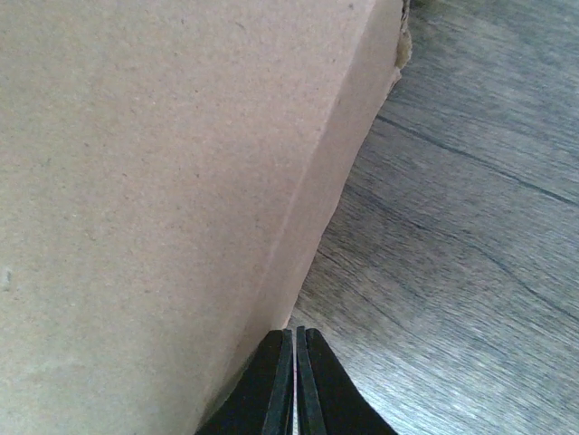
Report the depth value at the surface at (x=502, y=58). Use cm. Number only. 10
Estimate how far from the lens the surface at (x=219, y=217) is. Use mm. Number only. 63
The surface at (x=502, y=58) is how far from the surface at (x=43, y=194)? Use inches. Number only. 5
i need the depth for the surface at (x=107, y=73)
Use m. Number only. 0.06
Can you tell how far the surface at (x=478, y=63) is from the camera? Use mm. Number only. 101
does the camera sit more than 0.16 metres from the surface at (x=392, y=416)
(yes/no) No.
